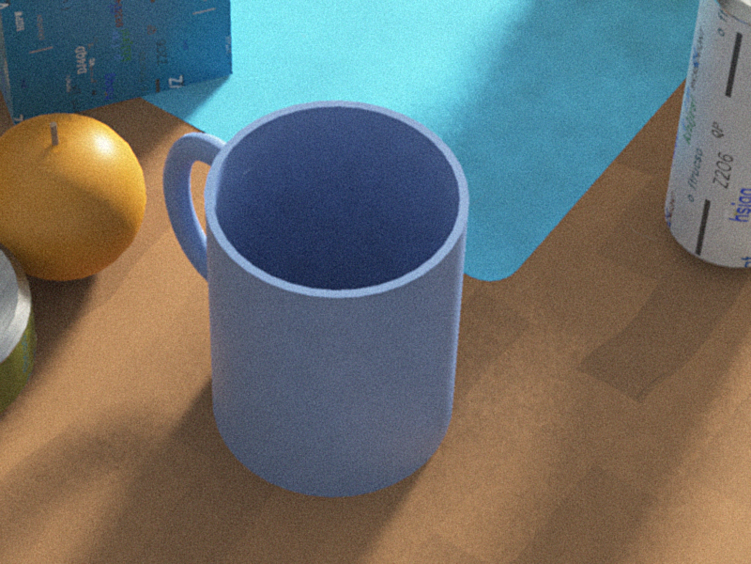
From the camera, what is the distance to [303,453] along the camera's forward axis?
2.851ft

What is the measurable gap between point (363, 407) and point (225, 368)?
0.052 metres

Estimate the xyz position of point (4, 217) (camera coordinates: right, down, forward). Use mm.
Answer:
(-136, -23, 912)

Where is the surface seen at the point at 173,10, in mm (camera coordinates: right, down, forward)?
(-79, -106, 980)

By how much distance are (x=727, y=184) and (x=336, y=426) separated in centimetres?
18.0

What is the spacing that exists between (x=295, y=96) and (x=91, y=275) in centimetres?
12.2

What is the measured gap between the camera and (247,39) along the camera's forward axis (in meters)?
1.033

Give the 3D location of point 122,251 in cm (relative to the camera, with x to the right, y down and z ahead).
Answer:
(-9.5, -1.1, 93.2)

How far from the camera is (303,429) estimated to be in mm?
858

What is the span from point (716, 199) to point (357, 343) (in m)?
0.179

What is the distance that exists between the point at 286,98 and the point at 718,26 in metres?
0.210

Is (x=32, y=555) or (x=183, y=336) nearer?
(x=32, y=555)

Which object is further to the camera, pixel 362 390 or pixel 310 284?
pixel 310 284

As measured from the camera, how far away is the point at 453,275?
83.2 cm

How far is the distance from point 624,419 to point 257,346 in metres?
0.155

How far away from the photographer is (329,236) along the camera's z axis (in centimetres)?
90.8

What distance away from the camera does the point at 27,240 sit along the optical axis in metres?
0.911

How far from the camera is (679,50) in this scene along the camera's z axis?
1035mm

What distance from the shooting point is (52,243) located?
911 millimetres

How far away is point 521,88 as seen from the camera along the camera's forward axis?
101.9 centimetres
